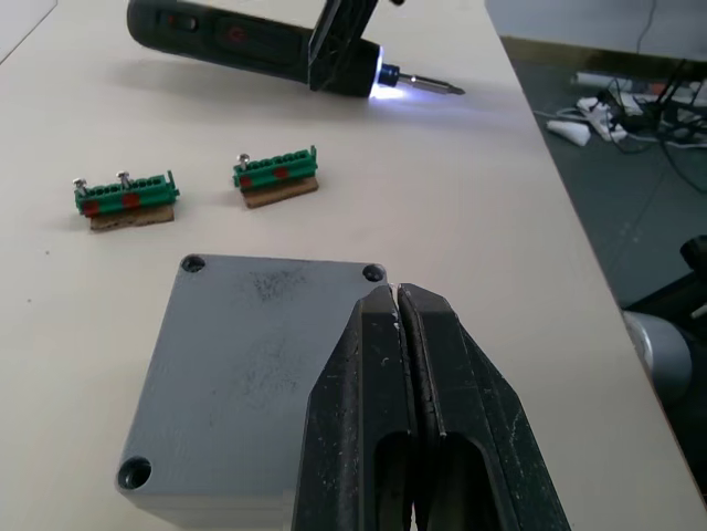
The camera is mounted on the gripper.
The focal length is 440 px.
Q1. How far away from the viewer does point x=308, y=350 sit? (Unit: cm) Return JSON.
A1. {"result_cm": 12.4}

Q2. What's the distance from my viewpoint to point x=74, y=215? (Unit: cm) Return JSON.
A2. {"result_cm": 22.6}

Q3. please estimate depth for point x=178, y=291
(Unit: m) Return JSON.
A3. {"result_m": 0.135}

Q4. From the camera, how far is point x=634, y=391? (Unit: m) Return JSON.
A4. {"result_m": 0.191}

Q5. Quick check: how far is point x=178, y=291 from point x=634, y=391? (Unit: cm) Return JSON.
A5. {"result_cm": 19.5}

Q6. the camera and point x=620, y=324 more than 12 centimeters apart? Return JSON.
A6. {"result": true}

